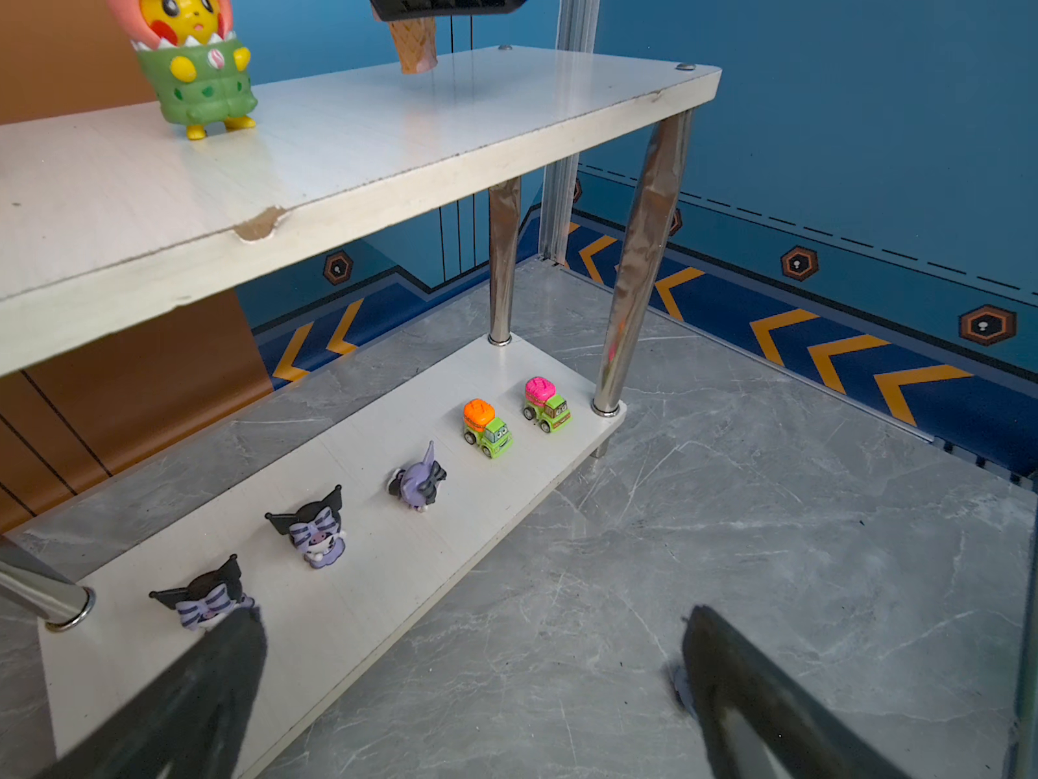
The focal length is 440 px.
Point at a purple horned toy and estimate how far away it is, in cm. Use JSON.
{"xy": [313, 526], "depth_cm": 31.3}
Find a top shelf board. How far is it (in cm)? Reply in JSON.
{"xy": [101, 220], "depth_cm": 12.6}
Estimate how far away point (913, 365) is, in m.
0.569
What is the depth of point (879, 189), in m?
0.519
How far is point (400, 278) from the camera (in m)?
0.694
